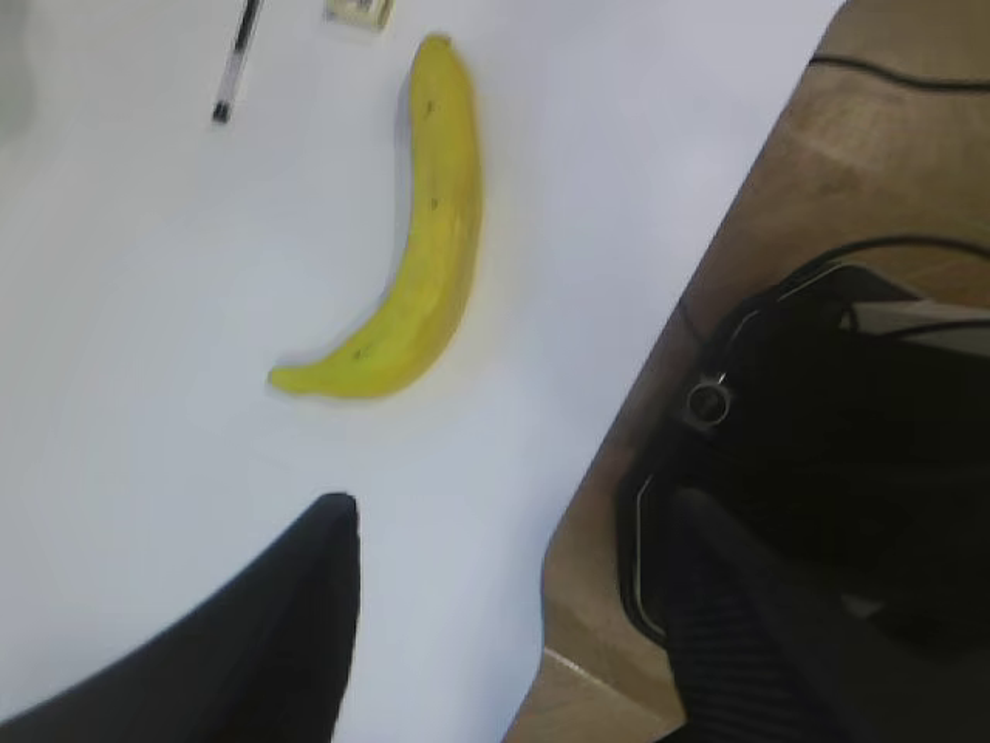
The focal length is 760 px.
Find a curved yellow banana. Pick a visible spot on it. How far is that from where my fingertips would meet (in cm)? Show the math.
Where the fingertips would meet: at (512, 571), depth ≈ 12.0 cm
Curved yellow banana: at (407, 333), depth ≈ 36.2 cm
Forward = object depth - fingertip depth = 36.2 - 12.0 = 24.2 cm
Right of the fingertips ≈ -4.5 cm
Down from the fingertips ≈ -4.1 cm
Straight-line distance = √(forward² + right² + down²) = √(24.2² + (-4.5)² + (-4.1)²) = 25.0 cm
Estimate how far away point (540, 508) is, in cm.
38.2
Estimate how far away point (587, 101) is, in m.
0.401
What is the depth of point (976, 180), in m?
1.055
